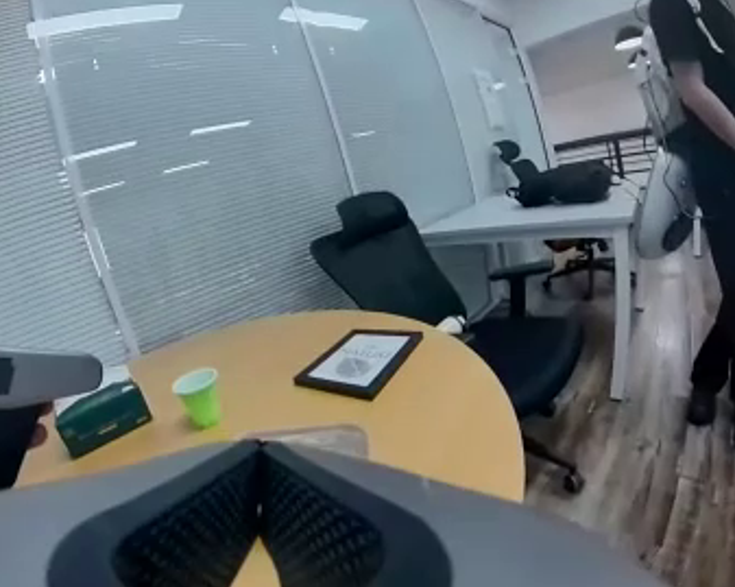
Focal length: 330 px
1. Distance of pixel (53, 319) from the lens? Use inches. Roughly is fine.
27 inches.
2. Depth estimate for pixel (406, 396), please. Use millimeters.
465 millimeters.
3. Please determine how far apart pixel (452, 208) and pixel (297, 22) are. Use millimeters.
1373 millimeters.
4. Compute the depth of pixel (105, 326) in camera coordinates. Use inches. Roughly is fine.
31 inches.
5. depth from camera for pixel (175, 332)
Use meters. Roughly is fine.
0.96 meters.
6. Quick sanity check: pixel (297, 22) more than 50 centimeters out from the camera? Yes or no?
Yes.
